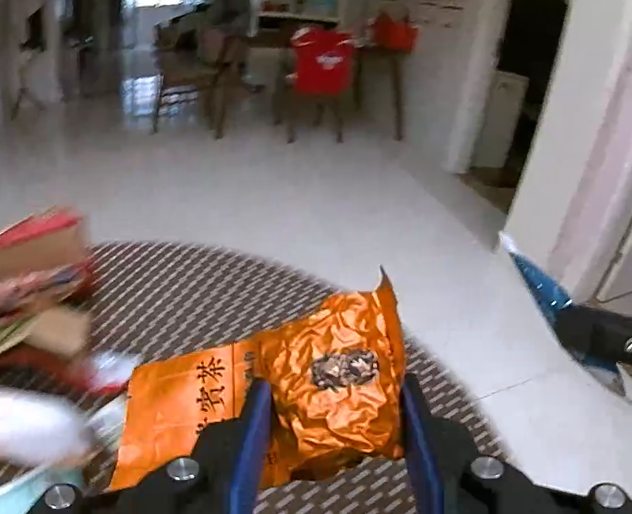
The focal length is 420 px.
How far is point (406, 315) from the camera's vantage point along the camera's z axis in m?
1.442

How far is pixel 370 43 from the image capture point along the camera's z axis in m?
2.826

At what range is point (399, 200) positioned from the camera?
2227 mm

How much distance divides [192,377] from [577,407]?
1.425 m

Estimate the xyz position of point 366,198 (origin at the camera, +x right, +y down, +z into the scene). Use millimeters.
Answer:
(267, -309, 2194)

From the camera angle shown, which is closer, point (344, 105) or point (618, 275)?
point (618, 275)

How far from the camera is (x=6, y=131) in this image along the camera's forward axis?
280.7cm

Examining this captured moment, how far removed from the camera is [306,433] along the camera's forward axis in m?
0.104

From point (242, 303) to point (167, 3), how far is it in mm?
4921

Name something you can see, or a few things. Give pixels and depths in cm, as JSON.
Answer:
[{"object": "crumpled orange foil tea packet", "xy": [322, 373], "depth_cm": 11.2}, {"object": "white tiled floor", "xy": [261, 183], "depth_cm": 221.4}]

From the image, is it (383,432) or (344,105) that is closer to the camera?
(383,432)

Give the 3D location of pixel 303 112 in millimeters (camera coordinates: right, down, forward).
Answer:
(-111, -1218, 3402)

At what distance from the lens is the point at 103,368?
9.95 inches

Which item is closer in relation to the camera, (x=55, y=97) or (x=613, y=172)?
(x=613, y=172)

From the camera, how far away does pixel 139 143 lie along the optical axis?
2.578 m

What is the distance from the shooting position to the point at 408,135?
311.1 centimetres

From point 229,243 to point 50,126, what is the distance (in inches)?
96.80

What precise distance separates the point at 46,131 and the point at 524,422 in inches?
141.67
